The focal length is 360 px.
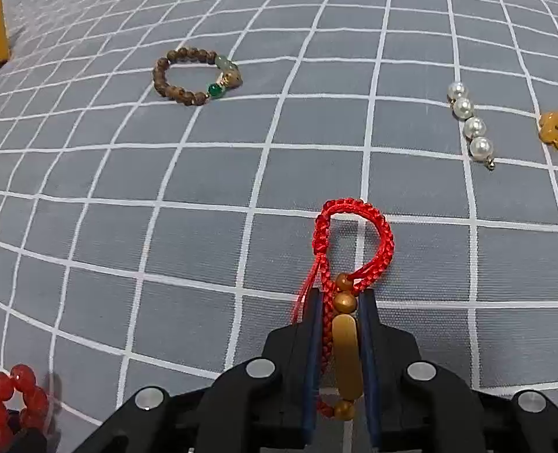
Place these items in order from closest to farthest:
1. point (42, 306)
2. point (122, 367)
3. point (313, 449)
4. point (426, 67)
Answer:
point (313, 449), point (122, 367), point (42, 306), point (426, 67)

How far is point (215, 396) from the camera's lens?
70 millimetres

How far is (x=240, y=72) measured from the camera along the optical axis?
209 mm

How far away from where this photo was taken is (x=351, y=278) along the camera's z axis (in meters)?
0.12

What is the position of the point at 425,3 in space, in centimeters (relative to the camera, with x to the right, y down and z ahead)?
(10.8, -17.6, 22.4)

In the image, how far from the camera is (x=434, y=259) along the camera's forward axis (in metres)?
0.14

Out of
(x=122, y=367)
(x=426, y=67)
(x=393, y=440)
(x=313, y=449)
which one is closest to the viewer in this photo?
(x=393, y=440)

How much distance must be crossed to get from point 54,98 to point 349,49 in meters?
0.24

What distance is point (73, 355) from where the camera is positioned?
0.15 meters

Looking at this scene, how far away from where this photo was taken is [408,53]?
195mm

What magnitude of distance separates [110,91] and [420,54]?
216mm

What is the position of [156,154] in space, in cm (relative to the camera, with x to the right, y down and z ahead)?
(-6.9, -3.8, 18.8)

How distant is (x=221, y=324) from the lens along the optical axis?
0.14 m

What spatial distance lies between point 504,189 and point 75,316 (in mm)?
218

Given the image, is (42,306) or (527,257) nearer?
(527,257)

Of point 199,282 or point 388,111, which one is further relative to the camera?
point 388,111

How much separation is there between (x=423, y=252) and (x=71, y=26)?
0.43 meters

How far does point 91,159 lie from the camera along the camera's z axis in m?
0.20

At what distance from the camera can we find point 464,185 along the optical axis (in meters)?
0.15

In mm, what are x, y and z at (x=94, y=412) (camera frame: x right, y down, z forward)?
(-90, 85, 135)

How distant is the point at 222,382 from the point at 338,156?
4.77 inches

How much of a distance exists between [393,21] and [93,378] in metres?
0.28

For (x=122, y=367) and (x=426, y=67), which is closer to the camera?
(x=122, y=367)
